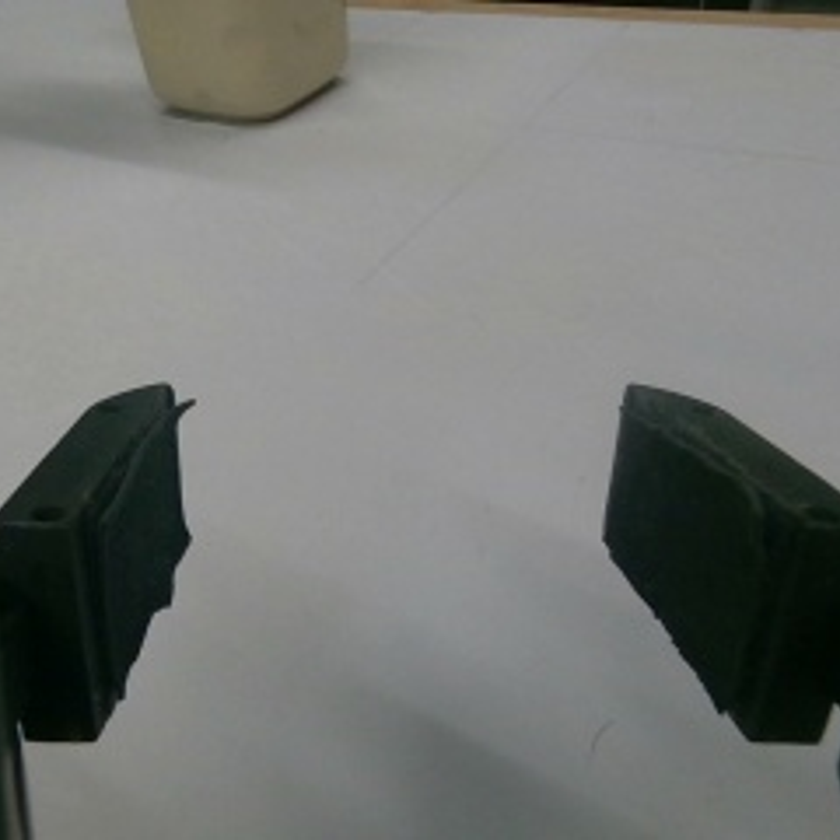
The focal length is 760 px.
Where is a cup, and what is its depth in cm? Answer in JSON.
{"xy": [239, 54], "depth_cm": 31.9}
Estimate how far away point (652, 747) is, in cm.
12.2
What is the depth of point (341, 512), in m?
0.167
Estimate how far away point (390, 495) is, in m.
0.169
